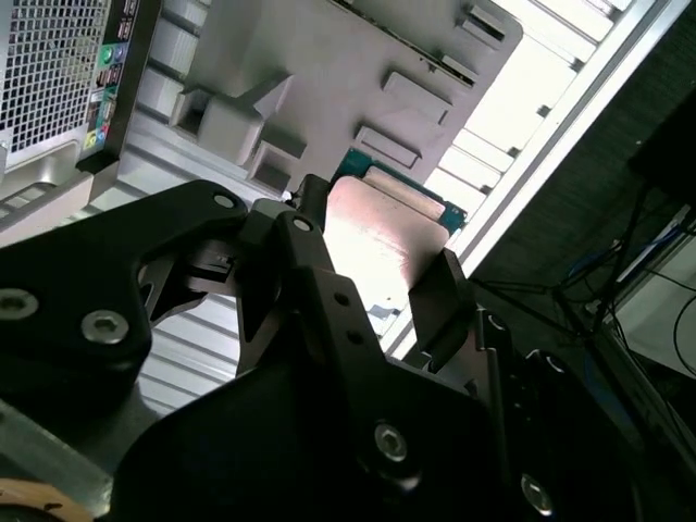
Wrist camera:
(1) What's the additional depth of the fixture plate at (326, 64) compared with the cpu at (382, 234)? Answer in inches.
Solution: 7.5 inches.
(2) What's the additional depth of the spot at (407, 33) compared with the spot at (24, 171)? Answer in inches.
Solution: 1.8 inches.
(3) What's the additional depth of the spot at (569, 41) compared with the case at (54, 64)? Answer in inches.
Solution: 2.8 inches.
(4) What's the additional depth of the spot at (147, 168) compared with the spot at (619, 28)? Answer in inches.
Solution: 2.9 inches.
